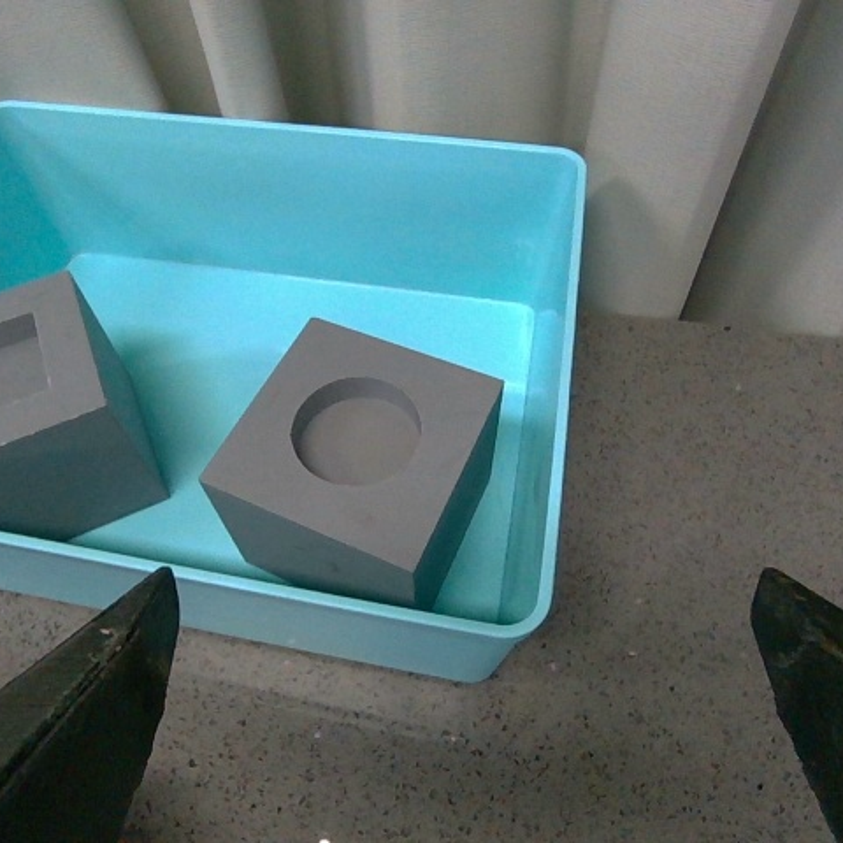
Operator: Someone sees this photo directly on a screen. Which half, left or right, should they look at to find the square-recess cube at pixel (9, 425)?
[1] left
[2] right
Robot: 1
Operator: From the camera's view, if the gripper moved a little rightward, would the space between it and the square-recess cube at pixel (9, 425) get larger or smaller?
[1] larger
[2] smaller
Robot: 1
